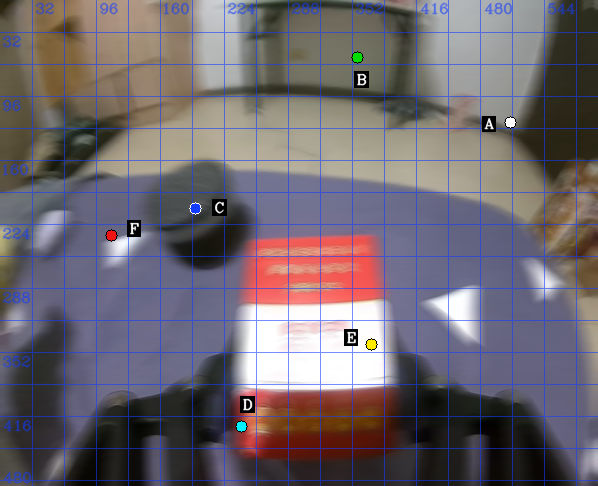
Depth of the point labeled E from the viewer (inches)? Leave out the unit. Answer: 3.5
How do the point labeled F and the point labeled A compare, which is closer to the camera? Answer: point labeled F
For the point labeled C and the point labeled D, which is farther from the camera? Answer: point labeled C
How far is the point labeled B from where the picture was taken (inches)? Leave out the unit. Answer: 59.2
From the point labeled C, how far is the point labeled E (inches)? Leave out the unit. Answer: 5.3
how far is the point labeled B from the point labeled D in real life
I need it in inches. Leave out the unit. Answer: 78.4
